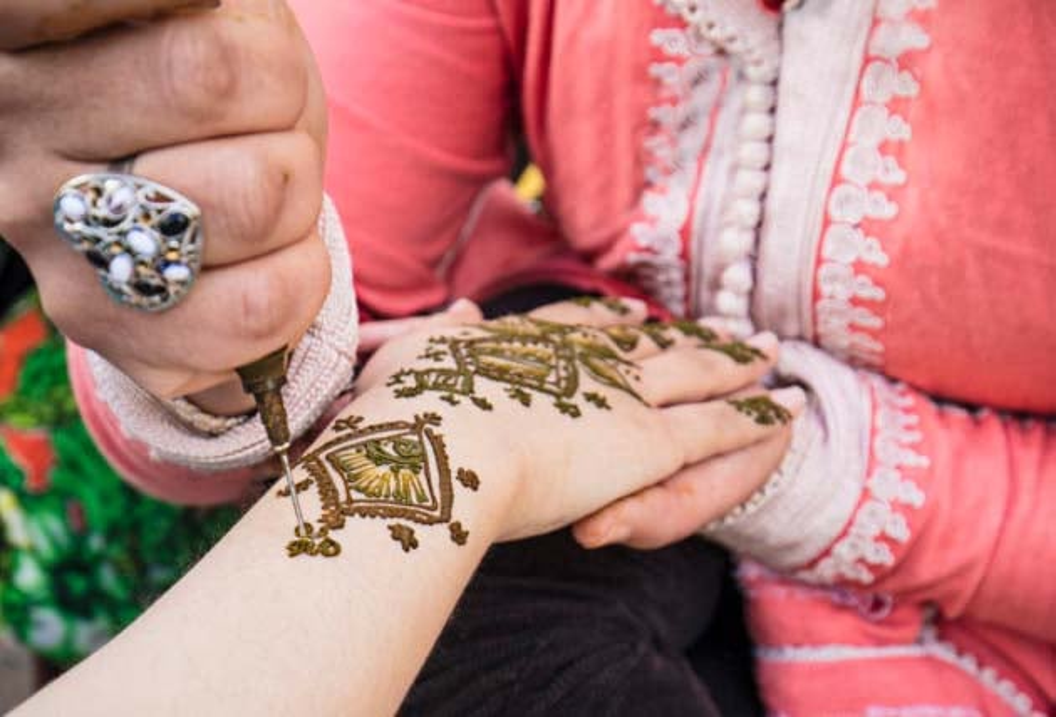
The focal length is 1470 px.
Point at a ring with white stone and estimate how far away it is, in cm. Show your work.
Position in the image: (133, 237)
Opposite edges: (67, 181), (191, 283)
Size in pixels = √((191 - 67)² + (283 - 181)²) = 161 px
Actual size ≈ 4.0 cm
Depth = focal length · actual size / size in pixels = 1470 · 4.0 / 161 = 36.5 cm
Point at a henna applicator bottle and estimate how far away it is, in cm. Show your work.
Position in the image: (274, 412)
Opposite edges: (262, 359), (302, 536)
Size in pixels = √((302 - 262)² + (536 - 359)²) = 181 px
Actual size ≈ 5.1 cm
Depth = focal length · actual size / size in pixels = 1470 · 5.1 / 181 = 41.4 cm
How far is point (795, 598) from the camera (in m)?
0.57
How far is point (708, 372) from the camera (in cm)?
53.3
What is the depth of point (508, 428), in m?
0.47
